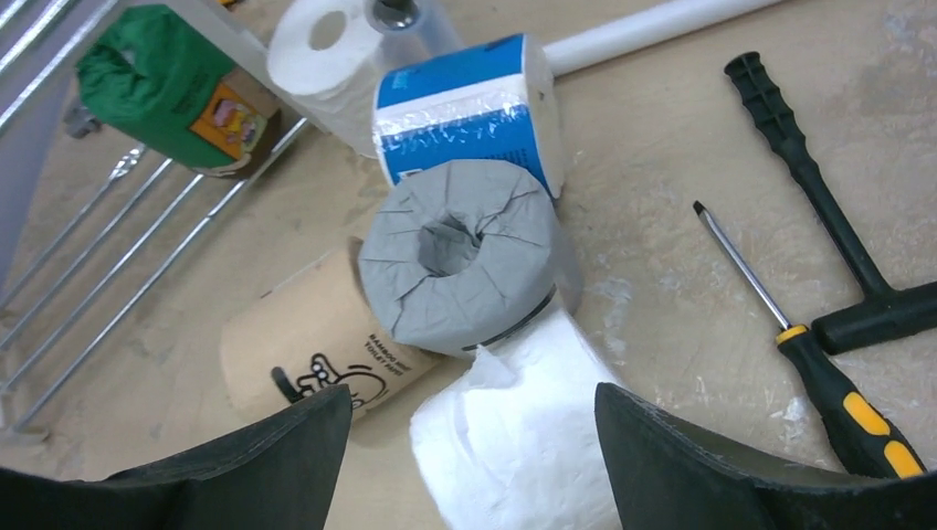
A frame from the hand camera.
If a zoomed-in crop is centered on the tan-wrapped roll near column 307, row 342 and I want it on the white roll near column 502, row 431 instead, which way do I slide the crop, right or left?
Answer: right
Suppose the white roll near column 502, row 431 is pushed on its left side, camera view. Does it slide toward the tan-wrapped roll near column 307, row 342?
Answer: no
